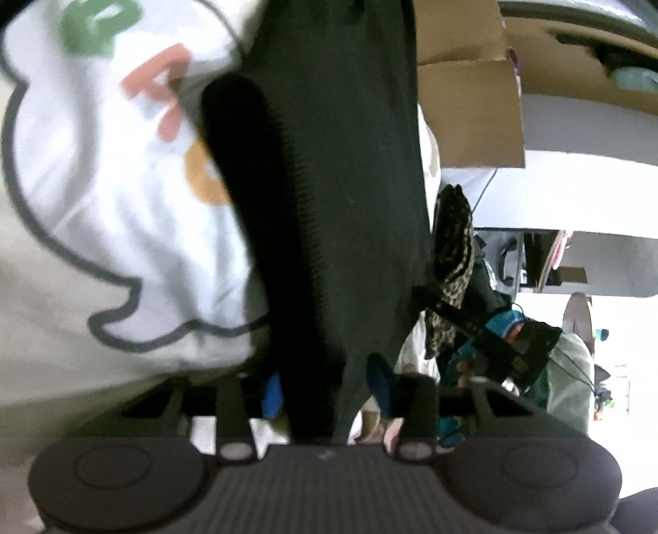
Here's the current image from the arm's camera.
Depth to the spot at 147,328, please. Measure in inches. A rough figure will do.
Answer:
Somewhere near 3 inches.
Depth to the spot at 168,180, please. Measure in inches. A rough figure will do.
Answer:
Somewhere near 3 inches.
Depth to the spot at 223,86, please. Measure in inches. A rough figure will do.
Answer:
Somewhere near 3 inches.
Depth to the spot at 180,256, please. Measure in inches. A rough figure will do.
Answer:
Somewhere near 3 inches.
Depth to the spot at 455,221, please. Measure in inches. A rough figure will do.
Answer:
Somewhere near 17 inches.
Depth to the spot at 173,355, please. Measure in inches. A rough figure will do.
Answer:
Somewhere near 4 inches.
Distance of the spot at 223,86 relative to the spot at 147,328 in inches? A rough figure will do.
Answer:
roughly 3 inches
